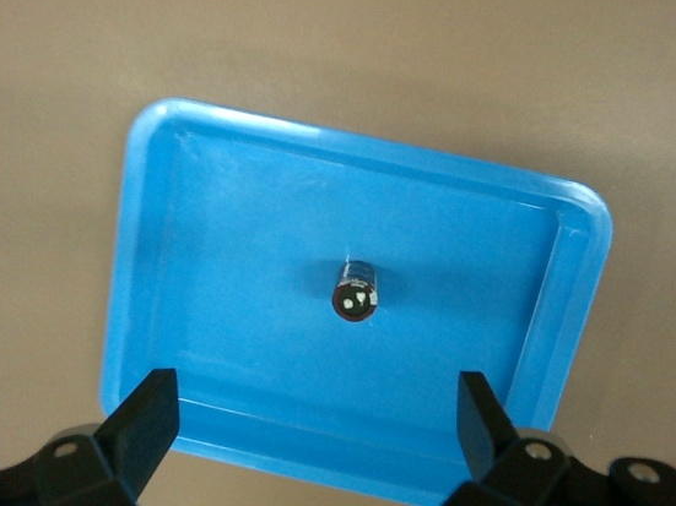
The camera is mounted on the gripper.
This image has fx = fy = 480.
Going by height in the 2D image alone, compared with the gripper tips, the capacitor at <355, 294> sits higher.
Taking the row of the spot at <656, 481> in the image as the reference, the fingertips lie above it.
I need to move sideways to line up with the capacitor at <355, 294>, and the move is 1.5 centimeters to the right.
